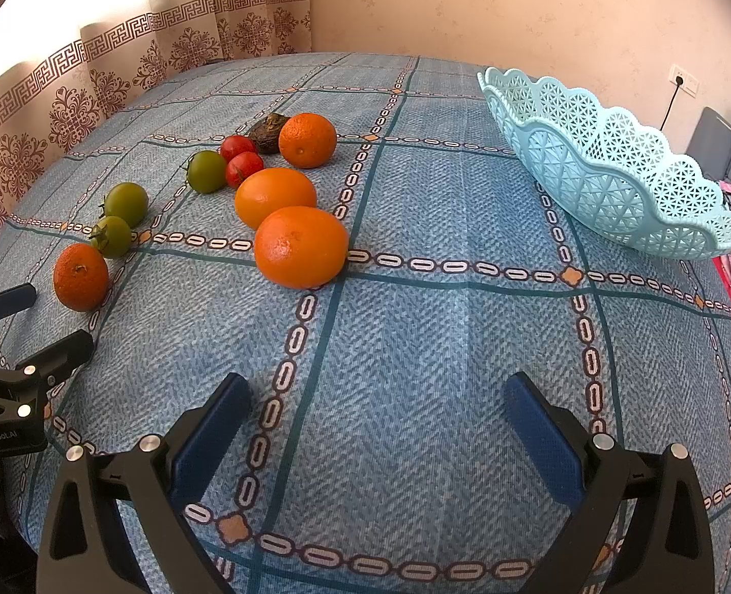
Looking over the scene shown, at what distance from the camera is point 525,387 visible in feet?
0.299

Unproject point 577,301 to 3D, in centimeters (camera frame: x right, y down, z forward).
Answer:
(10.1, 0.3, 12.4)

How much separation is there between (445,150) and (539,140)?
4.22 inches

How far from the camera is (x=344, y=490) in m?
0.090

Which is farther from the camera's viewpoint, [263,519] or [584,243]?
[584,243]

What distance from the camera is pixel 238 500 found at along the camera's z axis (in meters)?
0.086

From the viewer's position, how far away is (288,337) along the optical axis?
4.93 inches

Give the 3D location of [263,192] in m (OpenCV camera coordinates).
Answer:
(-0.050, -0.050, 0.141)

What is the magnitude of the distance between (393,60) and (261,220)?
0.449 meters

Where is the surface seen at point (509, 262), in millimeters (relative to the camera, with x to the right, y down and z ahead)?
(72, -17, 143)

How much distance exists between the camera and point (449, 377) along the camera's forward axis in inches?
4.42

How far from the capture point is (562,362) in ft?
0.356

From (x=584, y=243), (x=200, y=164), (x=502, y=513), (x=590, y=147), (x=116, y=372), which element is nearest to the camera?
(x=502, y=513)

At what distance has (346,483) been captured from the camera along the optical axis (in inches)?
3.60

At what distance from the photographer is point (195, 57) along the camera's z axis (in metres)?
0.500

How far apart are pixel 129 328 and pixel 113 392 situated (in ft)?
0.114

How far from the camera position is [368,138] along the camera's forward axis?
0.727ft

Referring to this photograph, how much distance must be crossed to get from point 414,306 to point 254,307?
7.0cm

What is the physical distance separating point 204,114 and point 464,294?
33.5 cm

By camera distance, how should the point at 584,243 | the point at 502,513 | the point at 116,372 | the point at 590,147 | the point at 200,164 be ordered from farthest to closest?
the point at 590,147 > the point at 200,164 > the point at 584,243 > the point at 116,372 > the point at 502,513

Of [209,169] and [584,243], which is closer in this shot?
[584,243]

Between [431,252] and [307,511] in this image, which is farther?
[431,252]
